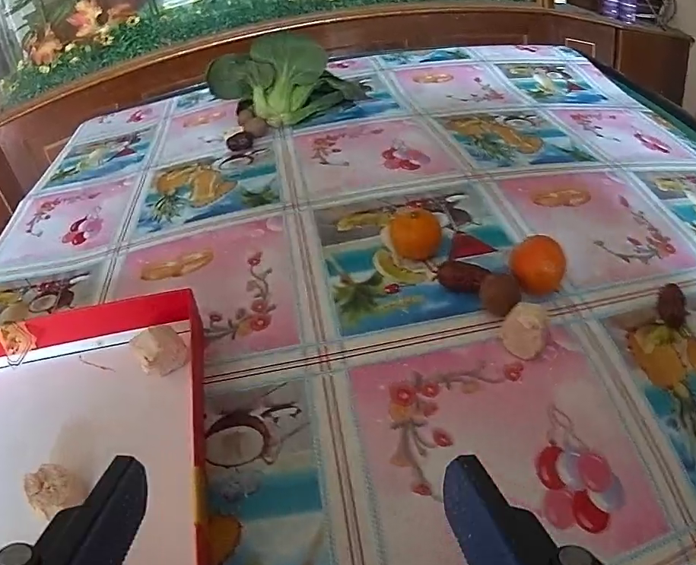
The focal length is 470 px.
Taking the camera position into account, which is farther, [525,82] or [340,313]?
[525,82]

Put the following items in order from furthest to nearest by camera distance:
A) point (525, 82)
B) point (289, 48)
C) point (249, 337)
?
point (525, 82), point (289, 48), point (249, 337)

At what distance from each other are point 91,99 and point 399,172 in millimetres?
1132

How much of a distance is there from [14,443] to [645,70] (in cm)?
176.2

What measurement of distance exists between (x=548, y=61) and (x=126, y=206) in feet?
1.88

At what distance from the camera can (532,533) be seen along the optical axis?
76mm

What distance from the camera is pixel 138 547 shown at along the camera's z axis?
0.15 m

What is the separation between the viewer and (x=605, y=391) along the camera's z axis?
0.20 meters

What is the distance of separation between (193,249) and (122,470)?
24.1cm

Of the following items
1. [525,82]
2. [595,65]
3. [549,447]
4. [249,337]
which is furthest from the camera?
[595,65]

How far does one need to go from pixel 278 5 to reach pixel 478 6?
0.57 metres

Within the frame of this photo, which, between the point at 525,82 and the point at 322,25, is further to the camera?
the point at 322,25

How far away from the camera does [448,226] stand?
30.4 centimetres

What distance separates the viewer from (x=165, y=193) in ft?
1.27

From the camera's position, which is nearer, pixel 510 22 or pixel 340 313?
pixel 340 313

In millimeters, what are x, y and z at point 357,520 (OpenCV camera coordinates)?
(5, 91, 164)

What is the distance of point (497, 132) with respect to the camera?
41.4cm

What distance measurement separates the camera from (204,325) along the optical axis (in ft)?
0.84

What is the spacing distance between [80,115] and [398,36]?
0.93 m

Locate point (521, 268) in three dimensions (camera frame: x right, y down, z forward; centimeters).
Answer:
(9.2, -0.9, 23.8)

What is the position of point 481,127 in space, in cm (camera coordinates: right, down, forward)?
(13.0, -15.1, 42.4)

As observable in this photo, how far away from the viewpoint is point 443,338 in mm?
233

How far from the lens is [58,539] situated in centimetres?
6.3
